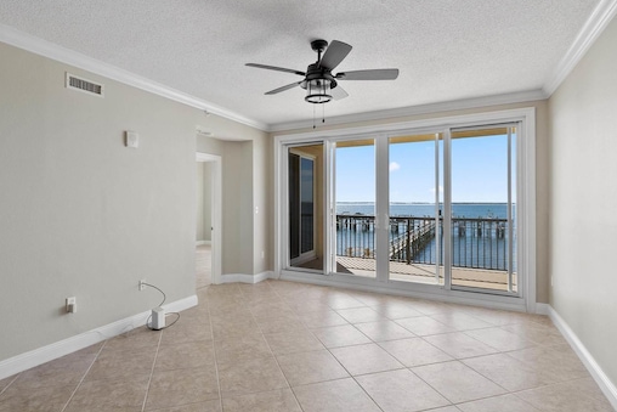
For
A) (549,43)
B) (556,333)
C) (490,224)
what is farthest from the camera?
(490,224)

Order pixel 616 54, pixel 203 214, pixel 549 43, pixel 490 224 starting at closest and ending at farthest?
pixel 616 54
pixel 549 43
pixel 490 224
pixel 203 214

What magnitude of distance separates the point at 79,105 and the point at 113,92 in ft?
1.29

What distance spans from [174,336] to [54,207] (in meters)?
1.64

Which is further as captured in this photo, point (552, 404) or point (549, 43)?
point (549, 43)

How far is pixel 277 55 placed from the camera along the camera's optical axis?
2885 mm

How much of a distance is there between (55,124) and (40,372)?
6.61ft

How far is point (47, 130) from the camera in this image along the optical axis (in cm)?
264

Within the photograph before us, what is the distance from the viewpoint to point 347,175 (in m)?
5.44

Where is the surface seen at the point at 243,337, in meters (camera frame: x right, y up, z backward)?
(-0.66, -1.31, -3.33)

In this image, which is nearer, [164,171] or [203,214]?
[164,171]

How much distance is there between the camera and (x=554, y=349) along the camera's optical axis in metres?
3.19

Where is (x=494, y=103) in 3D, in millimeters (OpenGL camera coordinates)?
(2337, 1297, -4280)

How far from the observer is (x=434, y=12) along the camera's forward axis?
2313mm

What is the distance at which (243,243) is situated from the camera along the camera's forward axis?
5.45m

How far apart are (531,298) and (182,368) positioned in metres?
4.01

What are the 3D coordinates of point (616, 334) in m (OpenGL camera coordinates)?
(1.99, -0.83, -2.31)

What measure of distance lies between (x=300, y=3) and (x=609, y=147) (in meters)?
2.31

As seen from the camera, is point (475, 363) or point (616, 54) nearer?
point (616, 54)

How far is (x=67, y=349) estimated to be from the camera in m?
2.83

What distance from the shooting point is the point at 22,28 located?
92.2 inches

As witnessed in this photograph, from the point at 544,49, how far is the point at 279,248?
4.35m

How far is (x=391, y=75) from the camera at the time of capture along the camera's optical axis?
8.58 feet
